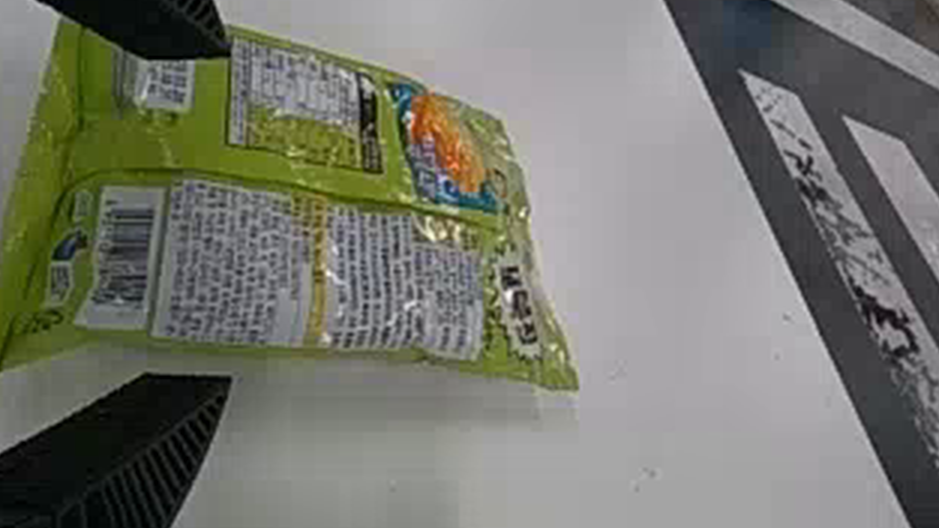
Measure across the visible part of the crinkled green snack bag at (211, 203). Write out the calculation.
Actual size ~ 21.8 cm
Opposite edges: (12, 197), (525, 213)
Size in pixels = sqrt((525 - 12)**2 + (213 - 197)**2) = 513 px
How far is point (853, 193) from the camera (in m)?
2.642
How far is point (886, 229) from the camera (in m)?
2.602
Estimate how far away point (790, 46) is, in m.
3.253
